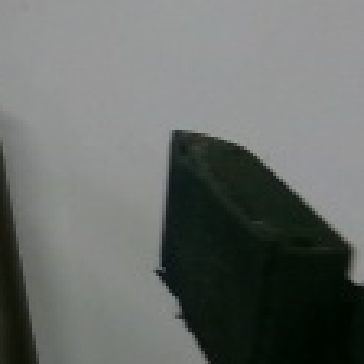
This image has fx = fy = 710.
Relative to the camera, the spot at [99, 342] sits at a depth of 169 mm.
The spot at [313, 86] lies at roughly 221 mm from the camera.
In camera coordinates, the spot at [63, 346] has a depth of 166 mm.
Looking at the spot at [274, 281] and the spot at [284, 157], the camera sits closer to the spot at [274, 281].
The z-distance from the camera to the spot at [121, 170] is 194 mm.
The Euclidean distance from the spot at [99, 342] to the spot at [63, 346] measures 8 mm.
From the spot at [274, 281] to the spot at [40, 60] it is 147 mm.
